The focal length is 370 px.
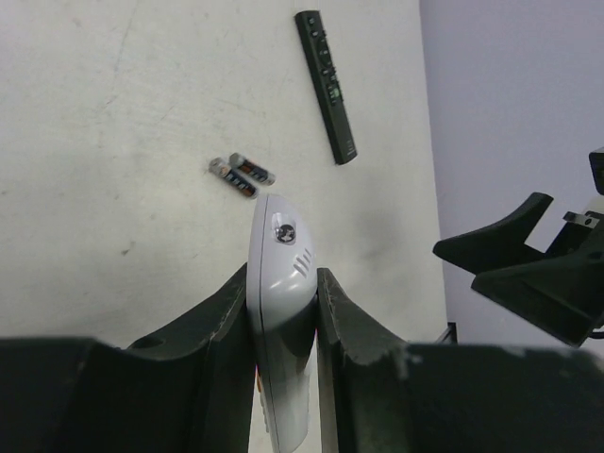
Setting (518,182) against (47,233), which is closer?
(47,233)

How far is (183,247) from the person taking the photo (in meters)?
0.223

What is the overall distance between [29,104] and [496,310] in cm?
81.9

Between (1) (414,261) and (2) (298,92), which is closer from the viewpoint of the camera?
(2) (298,92)

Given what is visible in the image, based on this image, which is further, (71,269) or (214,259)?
(214,259)

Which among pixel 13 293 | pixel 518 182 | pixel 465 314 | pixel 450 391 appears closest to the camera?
pixel 450 391

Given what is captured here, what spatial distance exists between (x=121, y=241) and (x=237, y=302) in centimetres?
11.7

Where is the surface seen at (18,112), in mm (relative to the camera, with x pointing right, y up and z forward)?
(-120, 50, 156)

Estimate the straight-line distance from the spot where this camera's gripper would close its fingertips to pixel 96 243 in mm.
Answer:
100

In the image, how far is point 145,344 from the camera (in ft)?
0.235

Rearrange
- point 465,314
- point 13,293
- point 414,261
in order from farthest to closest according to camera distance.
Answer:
point 465,314
point 414,261
point 13,293

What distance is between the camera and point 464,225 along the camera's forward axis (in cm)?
76.9

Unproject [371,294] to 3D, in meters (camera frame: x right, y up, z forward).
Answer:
(0.087, -0.078, 0.452)

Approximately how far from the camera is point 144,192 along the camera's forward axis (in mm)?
204

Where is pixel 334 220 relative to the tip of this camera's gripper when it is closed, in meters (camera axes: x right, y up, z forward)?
(0.041, 0.028, 0.238)

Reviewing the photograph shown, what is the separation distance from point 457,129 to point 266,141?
60.6cm

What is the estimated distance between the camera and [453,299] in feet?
2.610

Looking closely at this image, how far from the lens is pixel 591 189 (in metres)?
0.652

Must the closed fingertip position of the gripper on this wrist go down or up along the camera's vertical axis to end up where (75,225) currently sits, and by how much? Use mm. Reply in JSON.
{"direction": "up", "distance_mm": 20}

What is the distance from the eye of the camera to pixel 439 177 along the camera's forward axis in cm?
79.3

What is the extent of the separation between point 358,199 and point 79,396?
1.372 feet

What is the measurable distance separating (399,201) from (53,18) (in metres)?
0.480

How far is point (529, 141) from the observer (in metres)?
0.701

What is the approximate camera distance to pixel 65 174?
0.170 metres

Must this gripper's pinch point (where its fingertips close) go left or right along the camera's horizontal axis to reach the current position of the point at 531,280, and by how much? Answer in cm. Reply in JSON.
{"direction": "right", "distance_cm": 16.9}

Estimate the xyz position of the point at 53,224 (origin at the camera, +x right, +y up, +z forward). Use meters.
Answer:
(-0.110, 0.003, 0.164)

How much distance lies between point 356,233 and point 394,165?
18.6 centimetres
